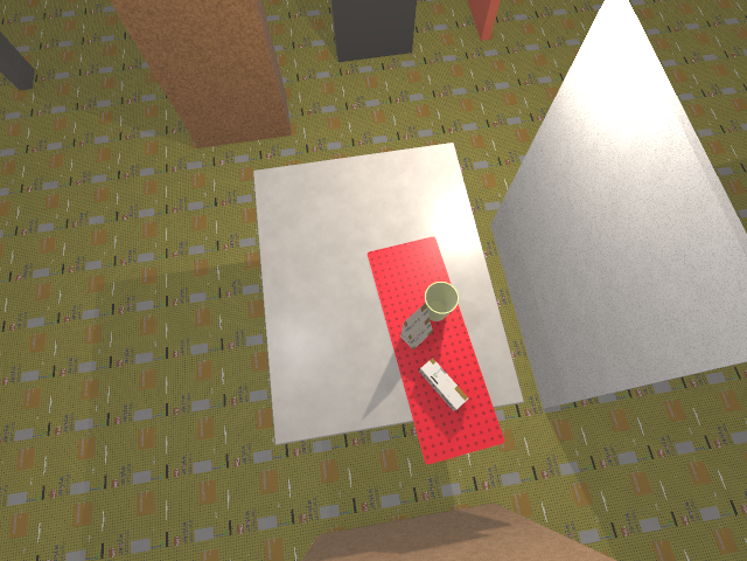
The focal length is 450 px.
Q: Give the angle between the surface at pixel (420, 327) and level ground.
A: About 72°.
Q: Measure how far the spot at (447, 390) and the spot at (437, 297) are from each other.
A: About 24.3cm.
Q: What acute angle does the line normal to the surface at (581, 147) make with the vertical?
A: About 90°.
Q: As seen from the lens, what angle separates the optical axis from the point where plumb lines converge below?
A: About 20°.
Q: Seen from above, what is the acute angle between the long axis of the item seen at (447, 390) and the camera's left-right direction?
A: About 50°.
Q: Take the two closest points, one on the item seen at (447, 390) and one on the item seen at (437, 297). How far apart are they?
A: About 10.1cm.
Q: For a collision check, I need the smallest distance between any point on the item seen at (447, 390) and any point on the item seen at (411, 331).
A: About 5.0cm.
